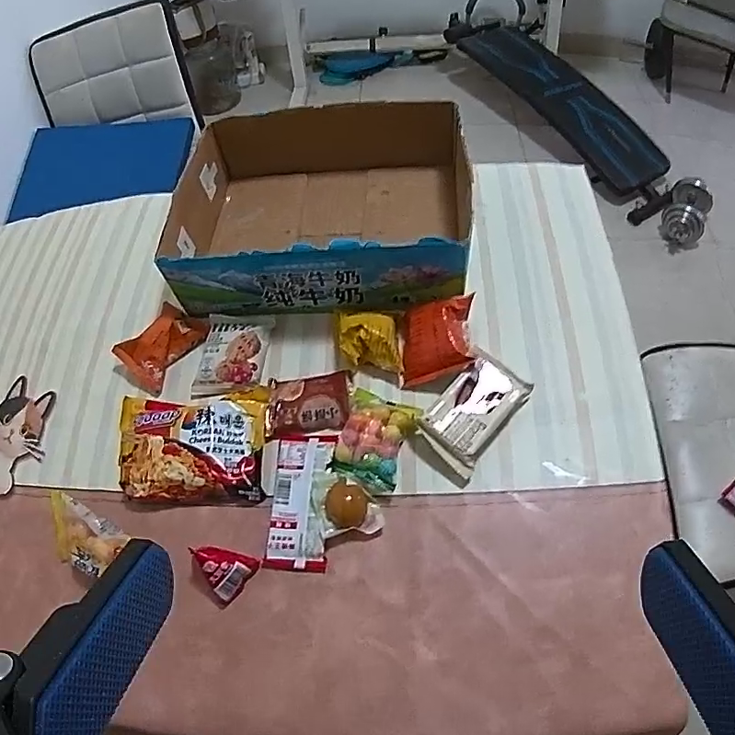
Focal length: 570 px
In the photo, is the brown cardboard box at column 320, row 206 further right or further left than the candy bag at column 438, row 348? Left.
In this photo, which way must the candy bag at column 438, row 348 travel vertically to reach the brown cardboard box at column 320, row 206: up or down? Up.
At a 3 cm opening, is the candy bag at column 438, row 348 narrow enough for the gripper fingers? (Y/N) N.
